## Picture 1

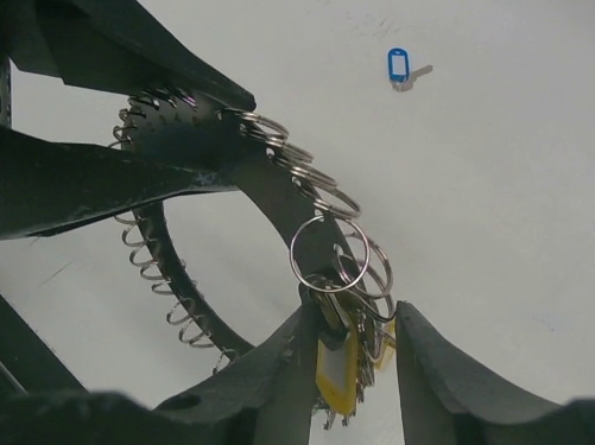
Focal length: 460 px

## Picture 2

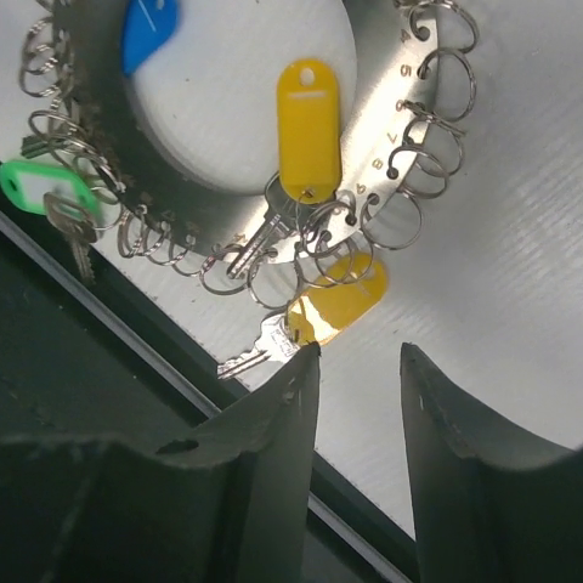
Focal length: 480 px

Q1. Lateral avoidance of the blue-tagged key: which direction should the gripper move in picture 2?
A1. right

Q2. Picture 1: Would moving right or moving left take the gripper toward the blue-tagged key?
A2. right

